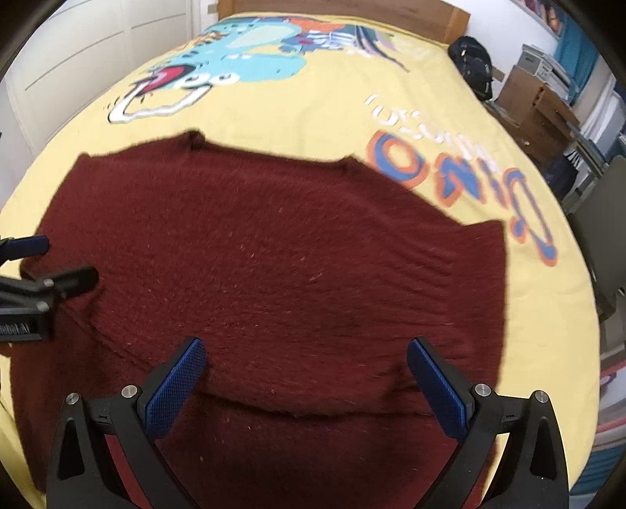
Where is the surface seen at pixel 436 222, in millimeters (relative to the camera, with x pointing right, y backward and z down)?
(118, -200, -41)

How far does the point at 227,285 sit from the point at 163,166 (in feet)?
0.498

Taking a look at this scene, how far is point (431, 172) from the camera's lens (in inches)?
9.93

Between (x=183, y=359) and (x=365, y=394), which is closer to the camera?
(x=183, y=359)

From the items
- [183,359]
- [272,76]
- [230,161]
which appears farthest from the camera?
[272,76]

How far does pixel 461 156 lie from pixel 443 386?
1.204 feet

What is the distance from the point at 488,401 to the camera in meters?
0.055

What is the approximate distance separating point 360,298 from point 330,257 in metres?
0.037

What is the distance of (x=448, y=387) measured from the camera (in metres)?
0.069

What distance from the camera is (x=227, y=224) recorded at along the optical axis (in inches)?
7.05

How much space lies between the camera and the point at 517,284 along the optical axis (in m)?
0.194

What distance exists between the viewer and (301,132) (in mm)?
259

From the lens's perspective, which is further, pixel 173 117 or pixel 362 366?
pixel 173 117

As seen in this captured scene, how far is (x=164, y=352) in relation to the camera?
0.435ft

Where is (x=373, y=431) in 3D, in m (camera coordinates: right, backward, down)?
(0.040, -0.123, 0.103)

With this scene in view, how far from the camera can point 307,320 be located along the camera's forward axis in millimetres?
153

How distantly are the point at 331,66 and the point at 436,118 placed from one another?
0.292m
